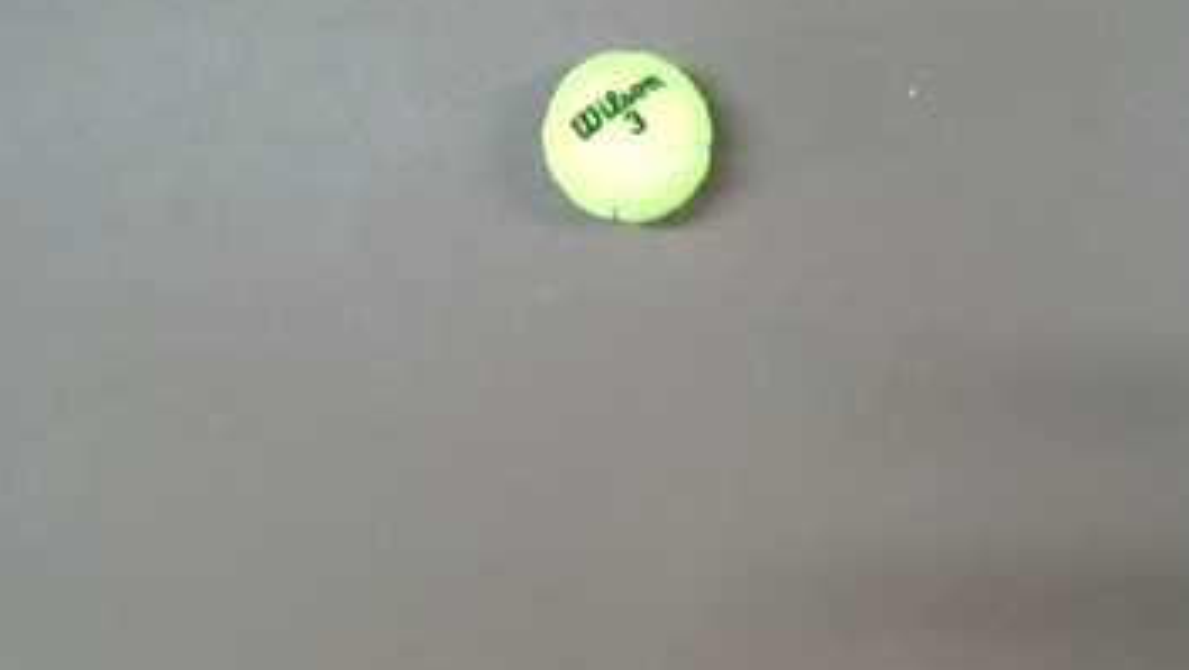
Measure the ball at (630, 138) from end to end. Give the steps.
True size ≈ 6.8 cm
Edges: (543, 138), (712, 138)
Size in pixels = 712 - 543 = 169 px
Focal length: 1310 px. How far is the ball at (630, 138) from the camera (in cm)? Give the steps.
Distance = focal length * true size / size in pixels = 1310 * 6.8 / 169 = 52.7 cm
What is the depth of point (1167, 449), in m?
0.599
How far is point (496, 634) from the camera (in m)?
0.619
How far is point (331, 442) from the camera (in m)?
0.601
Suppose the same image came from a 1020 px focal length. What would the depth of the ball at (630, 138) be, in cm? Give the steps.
Distance = focal length * true size / size in pixels = 1020 * 6.8 / 169 = 41.0 cm
